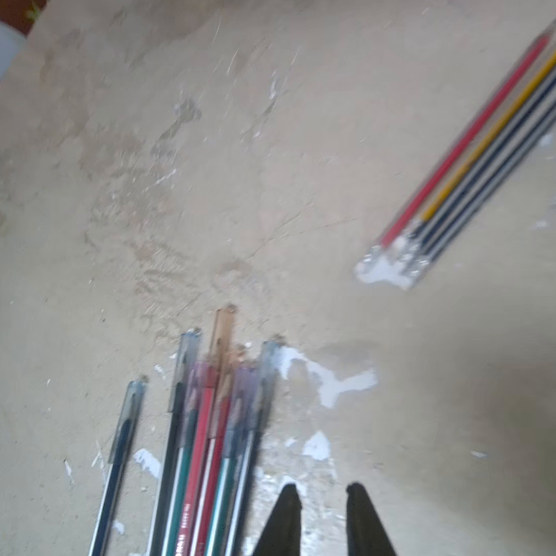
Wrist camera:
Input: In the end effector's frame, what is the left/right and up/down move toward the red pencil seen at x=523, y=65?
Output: Right: 4.6 inches and up: 4.6 inches
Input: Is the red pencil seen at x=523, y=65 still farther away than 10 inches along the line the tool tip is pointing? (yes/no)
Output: No
